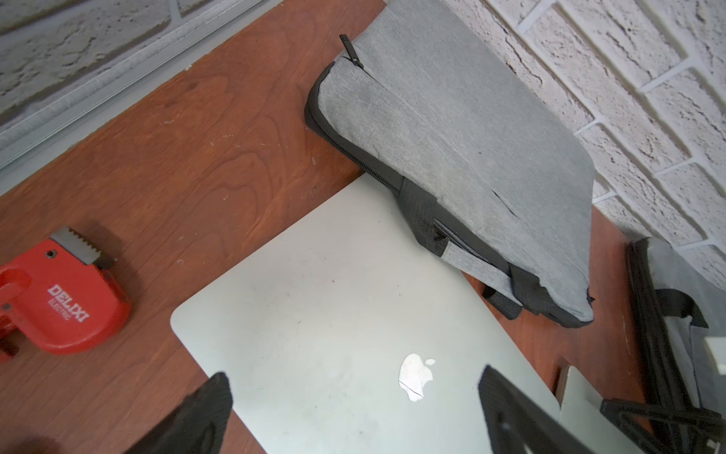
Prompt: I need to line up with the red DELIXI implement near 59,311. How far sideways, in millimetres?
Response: left: 163

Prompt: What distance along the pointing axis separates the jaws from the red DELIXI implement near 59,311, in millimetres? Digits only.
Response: 43

